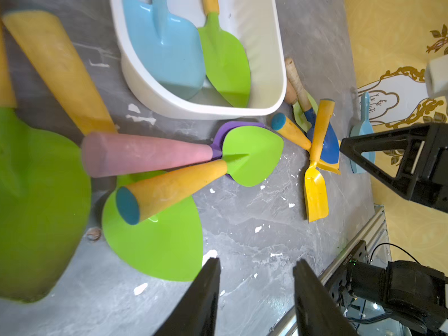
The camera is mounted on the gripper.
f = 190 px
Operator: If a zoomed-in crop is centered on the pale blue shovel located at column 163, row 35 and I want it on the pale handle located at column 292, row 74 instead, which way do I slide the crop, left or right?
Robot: Right.
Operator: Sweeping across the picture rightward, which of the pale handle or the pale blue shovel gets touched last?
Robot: The pale handle.
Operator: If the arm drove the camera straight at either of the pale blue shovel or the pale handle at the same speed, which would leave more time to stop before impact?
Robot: The pale handle.
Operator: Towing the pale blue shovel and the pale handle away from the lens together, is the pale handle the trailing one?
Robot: No.
